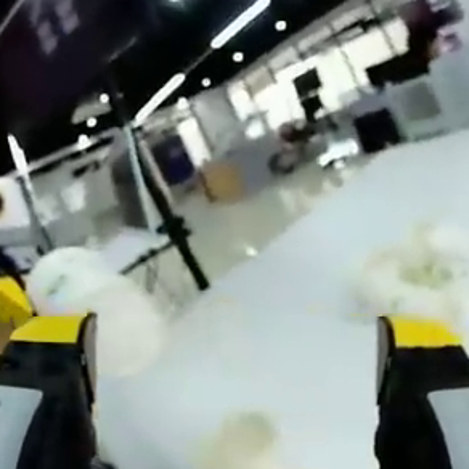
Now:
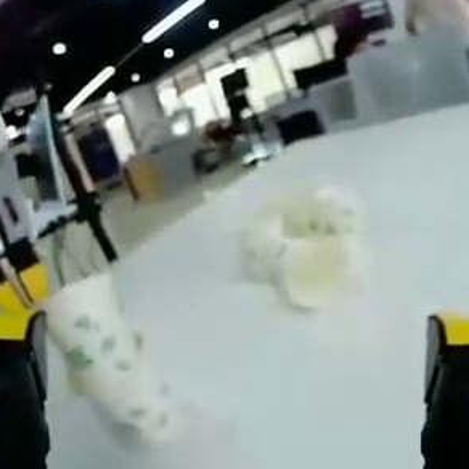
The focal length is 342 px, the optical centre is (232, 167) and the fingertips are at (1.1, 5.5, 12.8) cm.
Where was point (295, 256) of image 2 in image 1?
[413, 307]
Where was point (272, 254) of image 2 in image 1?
[387, 304]
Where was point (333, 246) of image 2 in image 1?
[451, 293]
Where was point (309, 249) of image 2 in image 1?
[427, 299]
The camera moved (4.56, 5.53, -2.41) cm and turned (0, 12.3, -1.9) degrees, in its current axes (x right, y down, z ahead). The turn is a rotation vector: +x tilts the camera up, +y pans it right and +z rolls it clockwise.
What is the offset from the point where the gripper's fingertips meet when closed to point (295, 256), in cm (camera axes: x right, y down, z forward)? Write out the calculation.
In image 1: (413, 307)
Lens distortion: too large to triangulate
Estimated depth ≈ 34.3 cm
Right of the camera ≈ 6.6 cm
Down from the camera ≈ 9.3 cm
From the fingertips = (right, down, depth) - fingertips = (6.6, 9.3, 34.3) - (1.1, 5.5, 12.8) = (5.5, 3.8, 21.5) cm
Between the fingers? no
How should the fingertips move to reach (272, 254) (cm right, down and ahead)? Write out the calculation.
In image 1: (387, 304)
Lens distortion: too large to triangulate
Estimated depth ≈ 38.9 cm
Right of the camera ≈ 4.7 cm
Down from the camera ≈ 10.2 cm
From the fingertips = (right, down, depth) - fingertips = (4.7, 10.2, 38.9) - (1.1, 5.5, 12.8) = (3.6, 4.7, 26.1) cm
Between the fingers? no
